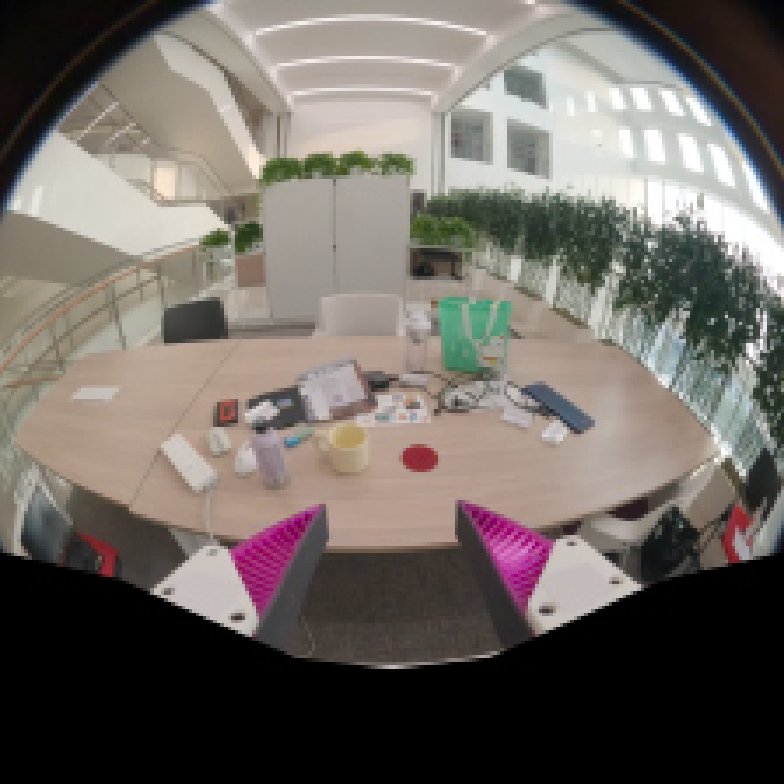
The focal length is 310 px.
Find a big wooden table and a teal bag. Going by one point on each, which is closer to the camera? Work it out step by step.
Big wooden table: at (141, 439), depth ~ 69.7 cm
Teal bag: at (474, 330), depth ~ 103.1 cm
Depths: 69.7 < 103.1
Closer to the camera: big wooden table
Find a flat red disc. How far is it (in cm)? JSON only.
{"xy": [421, 456], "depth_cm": 75.1}
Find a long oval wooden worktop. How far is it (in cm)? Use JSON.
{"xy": [141, 477], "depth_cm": 57.6}
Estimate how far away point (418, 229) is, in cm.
306.4
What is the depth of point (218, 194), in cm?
466.6
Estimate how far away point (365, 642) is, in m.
1.011
